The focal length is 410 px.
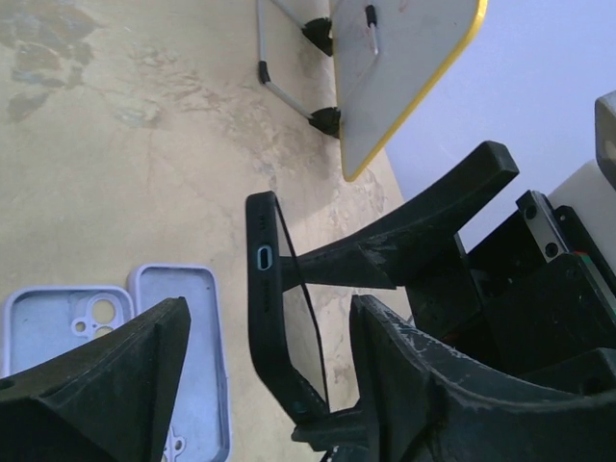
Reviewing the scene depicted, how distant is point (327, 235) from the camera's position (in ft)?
1.68

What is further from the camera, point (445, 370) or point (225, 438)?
point (225, 438)

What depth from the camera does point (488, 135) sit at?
675mm

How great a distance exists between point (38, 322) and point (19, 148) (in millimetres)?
108

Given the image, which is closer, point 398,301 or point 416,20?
point 416,20

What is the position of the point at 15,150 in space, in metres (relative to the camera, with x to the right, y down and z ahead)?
(-0.180, -0.049, 0.246)

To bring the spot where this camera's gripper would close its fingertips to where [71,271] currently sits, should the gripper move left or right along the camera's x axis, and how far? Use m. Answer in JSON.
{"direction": "left", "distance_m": 0.136}

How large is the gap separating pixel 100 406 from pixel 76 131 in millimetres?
257

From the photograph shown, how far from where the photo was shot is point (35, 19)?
0.28m

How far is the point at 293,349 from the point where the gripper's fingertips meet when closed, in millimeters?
18

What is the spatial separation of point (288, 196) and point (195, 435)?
260 mm

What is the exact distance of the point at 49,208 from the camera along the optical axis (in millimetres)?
254

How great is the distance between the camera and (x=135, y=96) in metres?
0.33

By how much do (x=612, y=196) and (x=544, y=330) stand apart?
56 millimetres

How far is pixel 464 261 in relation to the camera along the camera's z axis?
20.8cm

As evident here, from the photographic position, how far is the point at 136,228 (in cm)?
30.0

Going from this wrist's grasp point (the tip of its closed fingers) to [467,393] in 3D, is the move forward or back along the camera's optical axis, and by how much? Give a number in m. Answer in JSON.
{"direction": "back", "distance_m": 0.083}

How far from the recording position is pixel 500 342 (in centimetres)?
17.6

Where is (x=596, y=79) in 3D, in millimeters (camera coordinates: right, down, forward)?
(399, -210, 585)

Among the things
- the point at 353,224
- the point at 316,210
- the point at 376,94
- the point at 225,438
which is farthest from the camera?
the point at 353,224

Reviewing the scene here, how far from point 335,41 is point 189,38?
0.26 metres

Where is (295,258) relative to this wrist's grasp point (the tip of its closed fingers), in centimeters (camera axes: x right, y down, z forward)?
(0.8, -1.4, 3.3)

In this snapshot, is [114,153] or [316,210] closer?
[114,153]

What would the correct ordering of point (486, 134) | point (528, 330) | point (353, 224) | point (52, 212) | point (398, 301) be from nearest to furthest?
point (528, 330) → point (52, 212) → point (353, 224) → point (398, 301) → point (486, 134)

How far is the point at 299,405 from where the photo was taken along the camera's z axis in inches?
6.24

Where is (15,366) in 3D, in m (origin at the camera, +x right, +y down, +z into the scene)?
(-0.158, 0.073, 0.215)

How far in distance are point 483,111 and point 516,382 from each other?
676 millimetres
